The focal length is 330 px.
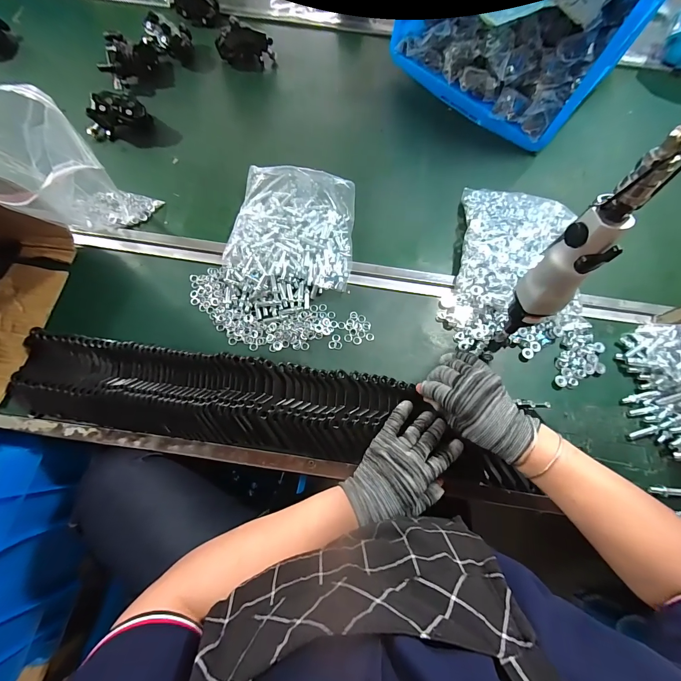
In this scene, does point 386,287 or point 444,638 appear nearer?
point 444,638

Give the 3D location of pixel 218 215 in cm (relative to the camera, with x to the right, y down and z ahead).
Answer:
(-21.2, -21.9, 56.6)

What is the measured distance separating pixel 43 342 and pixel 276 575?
1.449ft

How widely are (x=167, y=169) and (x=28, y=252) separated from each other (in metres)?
0.262

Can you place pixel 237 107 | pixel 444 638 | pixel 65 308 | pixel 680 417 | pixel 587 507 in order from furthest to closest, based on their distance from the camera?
pixel 237 107 > pixel 65 308 > pixel 680 417 > pixel 587 507 > pixel 444 638

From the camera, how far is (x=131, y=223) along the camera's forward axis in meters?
0.550

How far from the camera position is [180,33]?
0.666 meters

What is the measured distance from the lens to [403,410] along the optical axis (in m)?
0.420

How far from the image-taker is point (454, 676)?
17.9 centimetres

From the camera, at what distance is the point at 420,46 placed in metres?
0.634

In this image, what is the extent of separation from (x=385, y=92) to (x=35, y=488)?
0.926 m

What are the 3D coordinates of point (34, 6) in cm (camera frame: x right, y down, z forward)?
(-71.5, -78.2, 76.1)

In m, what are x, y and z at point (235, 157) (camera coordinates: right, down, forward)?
(-0.202, -0.352, 0.622)

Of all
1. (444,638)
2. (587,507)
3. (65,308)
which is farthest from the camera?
(65,308)

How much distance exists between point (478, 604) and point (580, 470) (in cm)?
19.4

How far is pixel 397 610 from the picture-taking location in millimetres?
211

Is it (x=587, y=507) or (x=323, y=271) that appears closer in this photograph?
(x=587, y=507)

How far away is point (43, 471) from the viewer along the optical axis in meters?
0.495

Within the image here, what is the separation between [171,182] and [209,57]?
359mm

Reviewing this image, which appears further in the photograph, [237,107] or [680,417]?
[237,107]

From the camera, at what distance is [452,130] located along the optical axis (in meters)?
0.625

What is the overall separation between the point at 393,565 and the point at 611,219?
337 mm

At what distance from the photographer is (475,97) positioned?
0.633 metres
